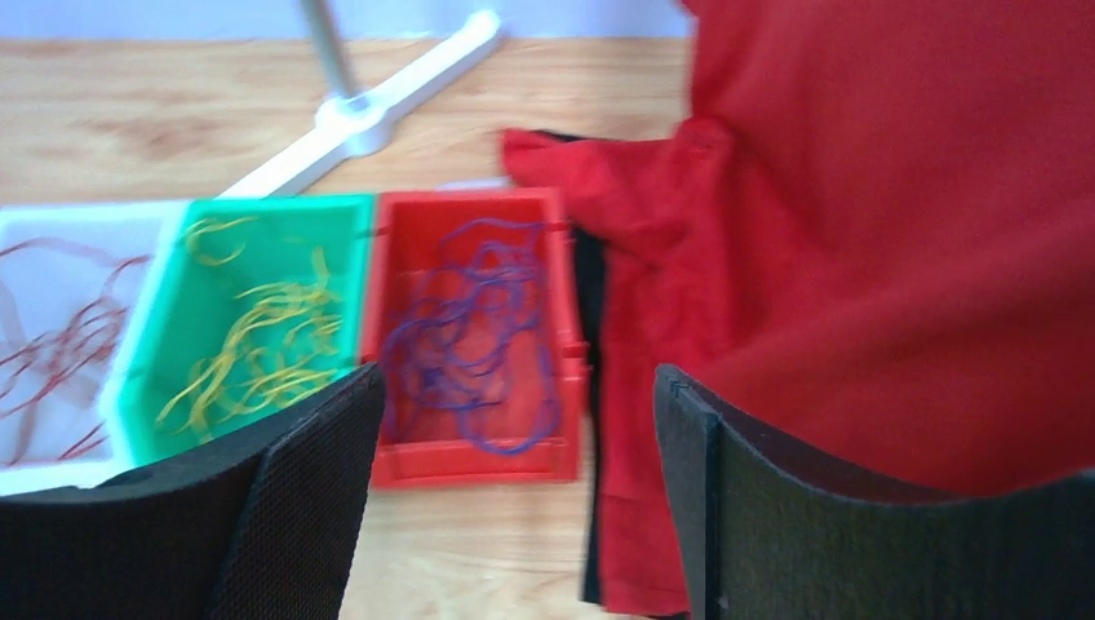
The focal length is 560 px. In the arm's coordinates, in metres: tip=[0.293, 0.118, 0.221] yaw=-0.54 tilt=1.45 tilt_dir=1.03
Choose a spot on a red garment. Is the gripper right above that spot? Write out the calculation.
Red garment: pixel (846, 233)
Where the gripper would land: (532, 538)
Offset right in the image ≈ 0.166 m
Offset up in the image ≈ 0.126 m
Image right, in the arm's axes = (cos(yaw), sin(yaw)) = (cos(-0.54), sin(-0.54)) = (0.858, -0.514)
Image up, in the arm's axes = (-sin(yaw), cos(yaw)) = (0.514, 0.858)
Move = offset right × image right + offset up × image up = 0.166 × (0.858, -0.514) + 0.126 × (0.514, 0.858) = (0.207, 0.023) m
Goal = tip + move = (0.293, 0.118) + (0.207, 0.023) = (0.500, 0.141) m
Length of the move = √(0.207² + 0.023²) = 0.208 m
Lined up (within 0.02 m)? 0.208 ≥ 0.02, so no
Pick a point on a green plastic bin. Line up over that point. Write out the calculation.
Green plastic bin: pixel (298, 225)
Where the gripper would land: (532, 538)
Offset right in the image ≈ -0.154 m
Offset up in the image ≈ 0.178 m
Image right, in the arm's axes = (cos(yaw), sin(yaw)) = (cos(-0.54), sin(-0.54)) = (0.858, -0.514)
Image up, in the arm's axes = (-sin(yaw), cos(yaw)) = (0.514, 0.858)
Move = offset right × image right + offset up × image up = -0.154 × (0.858, -0.514) + 0.178 × (0.514, 0.858) = (-0.041, 0.232) m
Goal = tip + move = (0.293, 0.118) + (-0.041, 0.232) = (0.252, 0.350) m
Length of the move = √((-0.041)² + 0.232²) = 0.236 m
Lined up already (within 0.02 m)? 0.236 ≥ 0.02, so no
